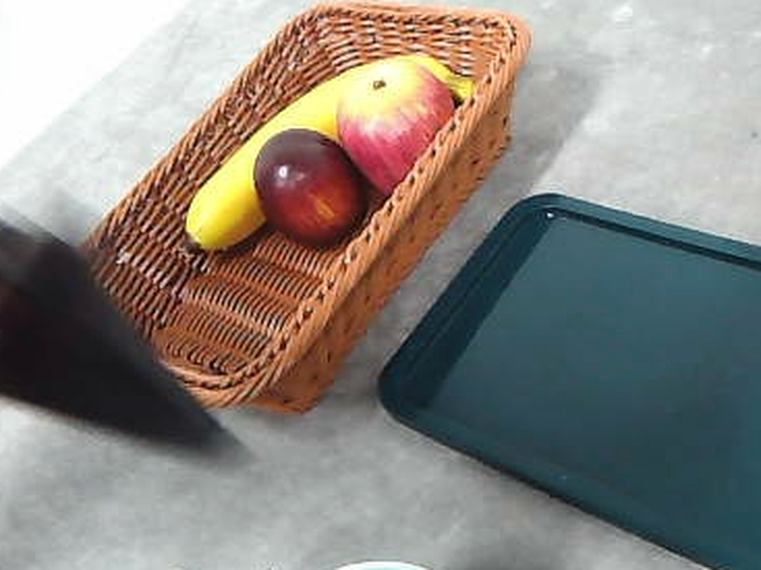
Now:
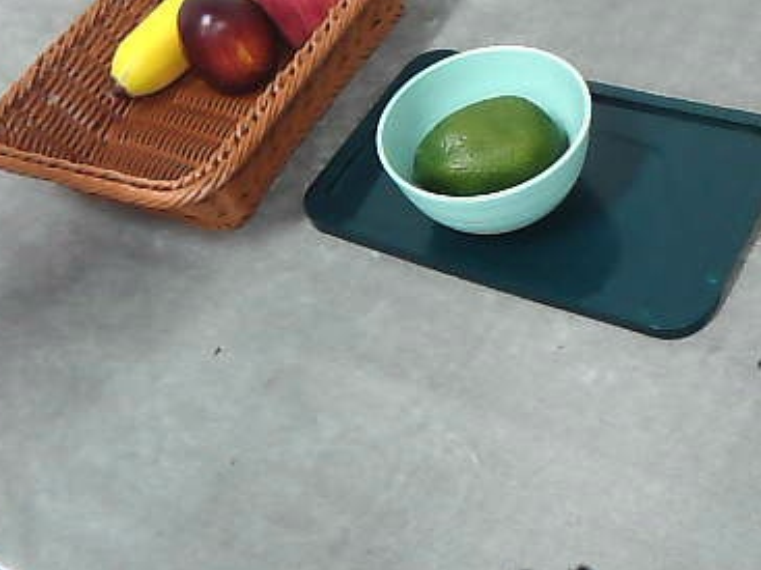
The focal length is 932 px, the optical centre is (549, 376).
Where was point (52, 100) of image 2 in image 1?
[123, 258]
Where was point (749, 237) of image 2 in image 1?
out of view
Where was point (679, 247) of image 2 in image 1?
out of view
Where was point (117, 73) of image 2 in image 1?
[191, 228]
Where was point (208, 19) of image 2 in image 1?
[285, 171]
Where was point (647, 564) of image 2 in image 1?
out of view
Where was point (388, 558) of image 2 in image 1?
out of view
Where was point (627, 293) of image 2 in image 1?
out of view
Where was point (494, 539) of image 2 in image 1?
out of view
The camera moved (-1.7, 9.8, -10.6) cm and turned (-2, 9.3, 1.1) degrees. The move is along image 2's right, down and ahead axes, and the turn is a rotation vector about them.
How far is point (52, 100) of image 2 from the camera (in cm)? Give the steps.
Match in image 1: (123, 258)
Lens distortion: small
Without the rotation = (123, 258) rotated by (2, -9.3, -1.1) degrees = (-82, 222)
Shift in x = -82 − 52 = -134 px
Pixels from centre = -82 − 549 = -631 px
Depth = (focal length × move right − pixels from centre × move ahead) / shift = (932 × (-1.7) − (-631) × (-10.6)) / (-134) = (-1584.4 − 6688.6) / (-134) = -8273 / (-134) = 61.7 cm
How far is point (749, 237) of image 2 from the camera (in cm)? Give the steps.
Match in image 1: out of view, so can't triangulate
Estimated depth ≈ 50.8 cm
